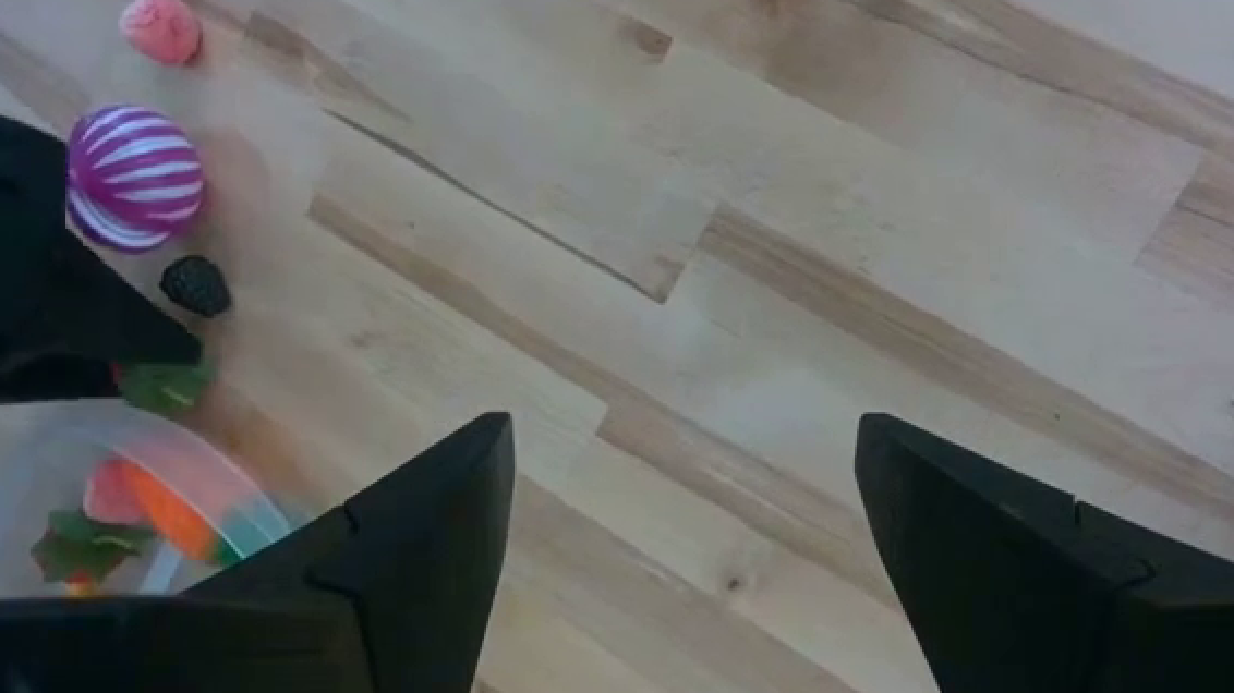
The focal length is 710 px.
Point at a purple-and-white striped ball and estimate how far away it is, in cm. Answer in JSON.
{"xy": [134, 162], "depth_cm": 27.2}
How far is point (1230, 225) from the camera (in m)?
0.221
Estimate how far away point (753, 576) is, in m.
0.265
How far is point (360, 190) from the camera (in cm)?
29.6
